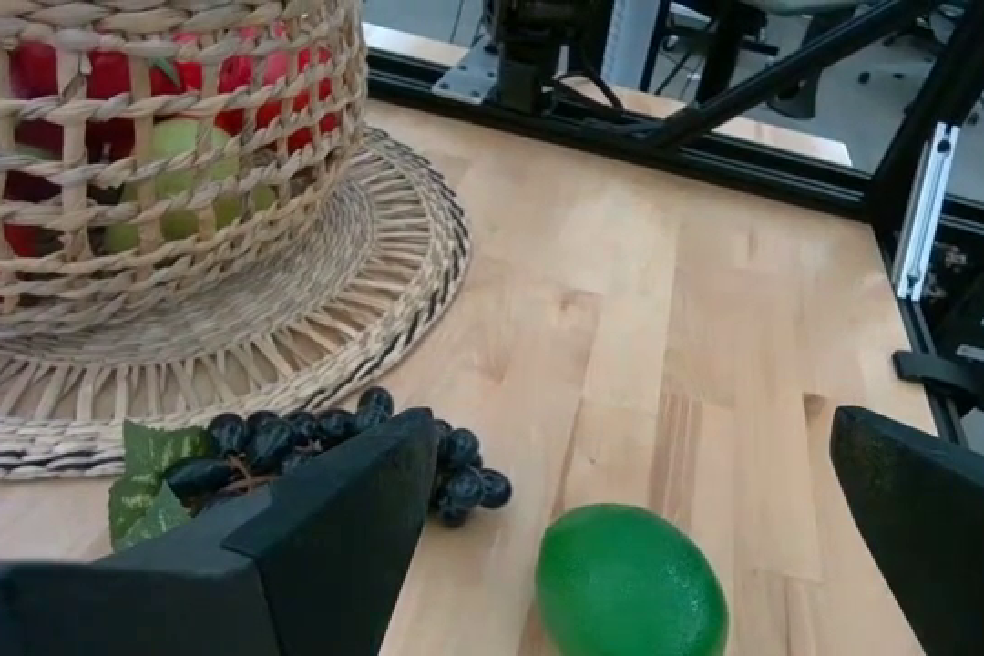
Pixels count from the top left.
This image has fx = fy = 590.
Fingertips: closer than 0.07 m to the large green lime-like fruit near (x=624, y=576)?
No
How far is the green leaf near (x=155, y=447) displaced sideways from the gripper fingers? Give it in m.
0.178 m left
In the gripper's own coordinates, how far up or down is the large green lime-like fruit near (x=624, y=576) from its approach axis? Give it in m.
0.103 m down
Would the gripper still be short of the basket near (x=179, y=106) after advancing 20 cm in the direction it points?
No
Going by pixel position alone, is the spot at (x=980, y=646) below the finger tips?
Yes
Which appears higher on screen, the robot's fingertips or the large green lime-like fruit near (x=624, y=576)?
The robot's fingertips
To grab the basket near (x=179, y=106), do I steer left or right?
Left
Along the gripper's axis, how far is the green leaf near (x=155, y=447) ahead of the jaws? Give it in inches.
4.2 in
